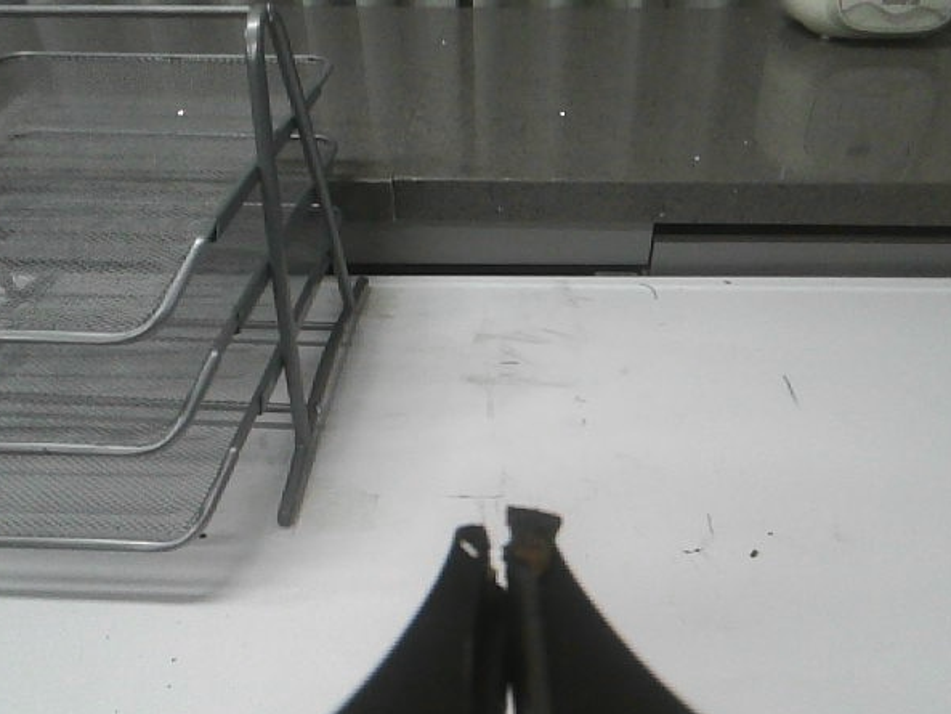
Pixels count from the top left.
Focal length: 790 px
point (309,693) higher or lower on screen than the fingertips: lower
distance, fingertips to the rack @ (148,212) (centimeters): 42.3
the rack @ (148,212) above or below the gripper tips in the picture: above
